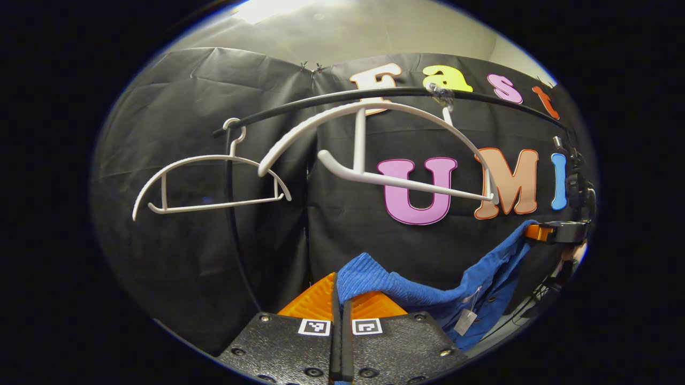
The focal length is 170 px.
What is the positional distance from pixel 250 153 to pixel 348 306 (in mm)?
593

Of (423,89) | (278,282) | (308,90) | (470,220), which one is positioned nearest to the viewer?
(423,89)

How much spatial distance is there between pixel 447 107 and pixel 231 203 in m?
0.393

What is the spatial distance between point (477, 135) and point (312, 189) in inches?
30.33

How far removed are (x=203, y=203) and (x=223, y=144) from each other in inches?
8.64

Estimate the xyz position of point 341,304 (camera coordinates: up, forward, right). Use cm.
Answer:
(-7.8, 8.6, 0.0)

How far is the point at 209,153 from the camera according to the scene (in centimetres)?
38.6

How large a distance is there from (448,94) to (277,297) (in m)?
0.915

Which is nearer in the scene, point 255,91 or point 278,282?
point 255,91

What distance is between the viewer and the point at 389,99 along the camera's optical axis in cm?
61.5

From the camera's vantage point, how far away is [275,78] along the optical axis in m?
0.590

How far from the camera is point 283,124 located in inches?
25.35

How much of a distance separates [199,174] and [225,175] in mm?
210

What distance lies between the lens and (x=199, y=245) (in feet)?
1.154

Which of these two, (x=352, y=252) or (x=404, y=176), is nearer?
(x=404, y=176)

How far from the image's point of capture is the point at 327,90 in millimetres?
768

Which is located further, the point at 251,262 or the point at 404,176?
the point at 404,176

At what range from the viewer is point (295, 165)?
2.327 feet

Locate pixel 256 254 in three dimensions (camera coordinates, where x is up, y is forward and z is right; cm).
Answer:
(-25.2, 53.6, -31.0)

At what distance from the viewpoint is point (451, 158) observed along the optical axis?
1.723 ft

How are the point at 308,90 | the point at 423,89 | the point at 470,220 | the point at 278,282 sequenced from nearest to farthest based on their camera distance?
the point at 423,89 < the point at 470,220 < the point at 278,282 < the point at 308,90

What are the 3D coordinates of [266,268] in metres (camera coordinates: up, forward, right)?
(-0.333, 0.568, -0.295)

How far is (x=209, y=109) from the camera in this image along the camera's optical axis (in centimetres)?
36.3
